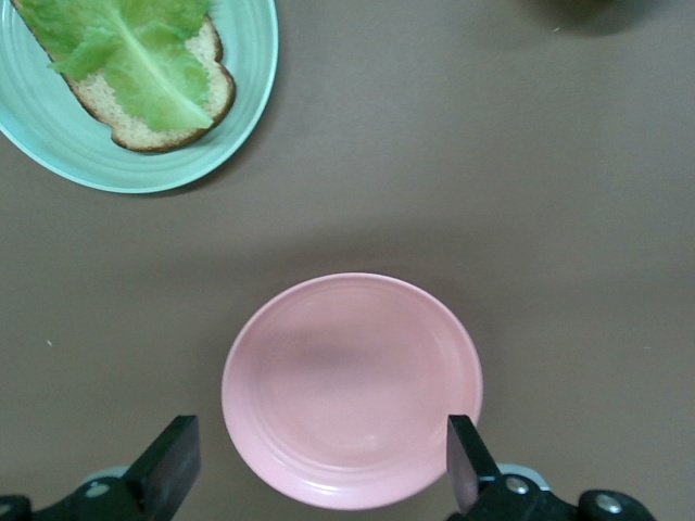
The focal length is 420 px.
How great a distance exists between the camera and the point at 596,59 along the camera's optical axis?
0.303 metres

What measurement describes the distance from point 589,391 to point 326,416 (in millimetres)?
224

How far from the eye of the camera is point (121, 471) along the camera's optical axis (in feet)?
1.155

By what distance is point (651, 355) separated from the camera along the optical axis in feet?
1.154

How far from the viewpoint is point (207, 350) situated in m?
0.335

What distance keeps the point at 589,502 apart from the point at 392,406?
26.3cm

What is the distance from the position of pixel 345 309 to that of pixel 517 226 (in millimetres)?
148

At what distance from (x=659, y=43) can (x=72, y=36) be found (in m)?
0.400

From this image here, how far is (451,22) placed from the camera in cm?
29.4

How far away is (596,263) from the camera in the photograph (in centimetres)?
33.4

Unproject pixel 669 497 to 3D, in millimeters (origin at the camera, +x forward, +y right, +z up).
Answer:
(380, 289, -211)

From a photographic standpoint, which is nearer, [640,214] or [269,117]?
[269,117]

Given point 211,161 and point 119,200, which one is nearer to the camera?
point 211,161

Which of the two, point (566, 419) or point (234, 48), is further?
point (566, 419)

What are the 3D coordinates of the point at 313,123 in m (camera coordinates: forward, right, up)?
(0.304, -0.027, 0.103)

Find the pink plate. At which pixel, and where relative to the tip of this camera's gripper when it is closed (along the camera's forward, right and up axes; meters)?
[348,380], offset (0.180, 0.008, -0.032)

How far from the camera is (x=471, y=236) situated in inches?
12.81

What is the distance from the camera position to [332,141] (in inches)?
12.09
